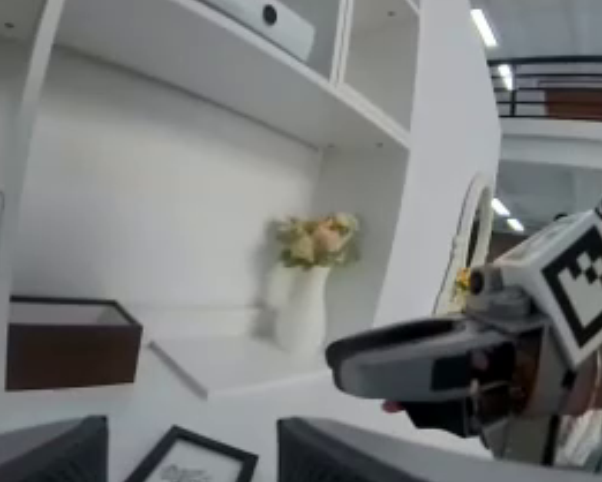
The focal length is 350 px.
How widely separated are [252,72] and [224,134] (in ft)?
0.684

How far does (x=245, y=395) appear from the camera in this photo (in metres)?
0.530

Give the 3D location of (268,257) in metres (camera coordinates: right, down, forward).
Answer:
(-0.076, 0.039, 0.833)

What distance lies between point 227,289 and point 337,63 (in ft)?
1.640

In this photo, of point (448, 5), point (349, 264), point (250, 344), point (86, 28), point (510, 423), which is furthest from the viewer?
point (448, 5)

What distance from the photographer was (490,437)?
205mm

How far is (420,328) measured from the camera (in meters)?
0.256

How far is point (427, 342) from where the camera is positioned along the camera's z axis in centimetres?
21.4

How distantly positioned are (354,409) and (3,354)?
54.0 cm

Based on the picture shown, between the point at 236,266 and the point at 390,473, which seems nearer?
the point at 390,473

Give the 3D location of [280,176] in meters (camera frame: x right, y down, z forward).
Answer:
(-0.046, -0.152, 0.819)

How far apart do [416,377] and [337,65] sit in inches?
19.35

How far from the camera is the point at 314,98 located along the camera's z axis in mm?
565

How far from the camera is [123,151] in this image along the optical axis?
527mm

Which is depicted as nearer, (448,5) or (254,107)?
(254,107)

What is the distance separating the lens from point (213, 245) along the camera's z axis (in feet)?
2.305

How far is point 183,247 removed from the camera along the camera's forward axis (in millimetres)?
649

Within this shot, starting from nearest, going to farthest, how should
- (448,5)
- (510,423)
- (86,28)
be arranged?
(510,423)
(86,28)
(448,5)

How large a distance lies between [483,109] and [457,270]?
964 mm

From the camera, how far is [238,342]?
0.734m

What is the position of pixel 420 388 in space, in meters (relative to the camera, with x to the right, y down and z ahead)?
(0.073, 0.085, 0.200)

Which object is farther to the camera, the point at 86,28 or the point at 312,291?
the point at 312,291

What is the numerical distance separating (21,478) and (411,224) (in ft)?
4.533
